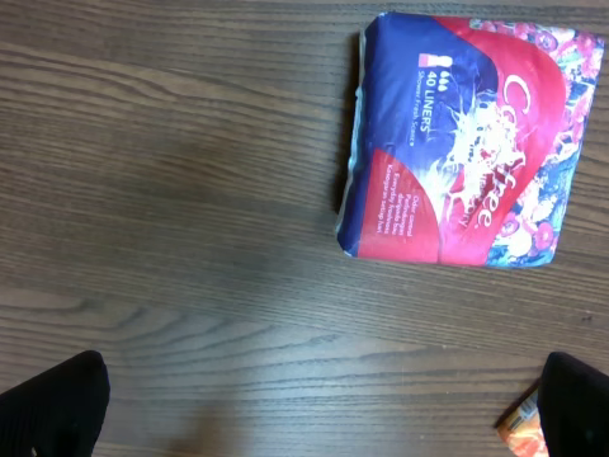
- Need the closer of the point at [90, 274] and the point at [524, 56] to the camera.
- The point at [524, 56]
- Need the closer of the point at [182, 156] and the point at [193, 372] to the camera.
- The point at [182, 156]
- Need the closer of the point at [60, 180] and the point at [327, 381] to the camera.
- The point at [60, 180]
